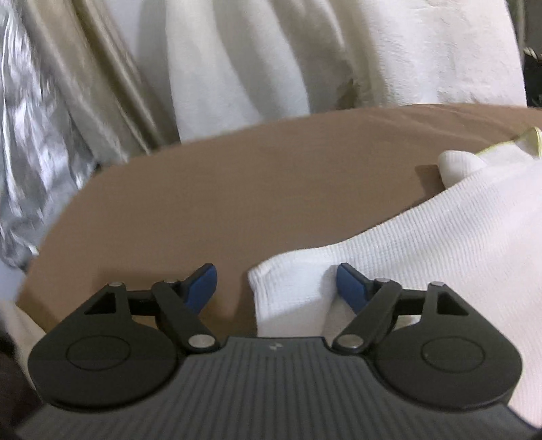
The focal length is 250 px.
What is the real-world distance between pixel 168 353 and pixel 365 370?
5.0 centimetres

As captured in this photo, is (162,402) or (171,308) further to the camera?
(171,308)

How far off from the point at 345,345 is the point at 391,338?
0.014 metres

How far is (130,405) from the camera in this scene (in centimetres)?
3.8

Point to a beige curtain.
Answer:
(85,85)

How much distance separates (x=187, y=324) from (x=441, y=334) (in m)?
0.078

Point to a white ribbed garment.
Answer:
(440, 230)

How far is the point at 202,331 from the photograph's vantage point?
0.227 ft

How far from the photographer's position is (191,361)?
55mm

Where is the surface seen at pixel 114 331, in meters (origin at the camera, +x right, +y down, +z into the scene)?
(-0.049, 0.032, 0.060)

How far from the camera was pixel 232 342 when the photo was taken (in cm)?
6.4

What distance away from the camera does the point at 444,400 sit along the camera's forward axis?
0.036m

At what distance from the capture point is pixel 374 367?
0.054 metres

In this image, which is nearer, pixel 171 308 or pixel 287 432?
pixel 287 432

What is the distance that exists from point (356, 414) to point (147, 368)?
1.94 inches

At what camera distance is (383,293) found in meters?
0.092

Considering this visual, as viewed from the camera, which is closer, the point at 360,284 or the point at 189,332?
the point at 189,332

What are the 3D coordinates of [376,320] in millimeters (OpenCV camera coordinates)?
(33, 31, 74)

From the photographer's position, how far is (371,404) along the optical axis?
0.134 feet
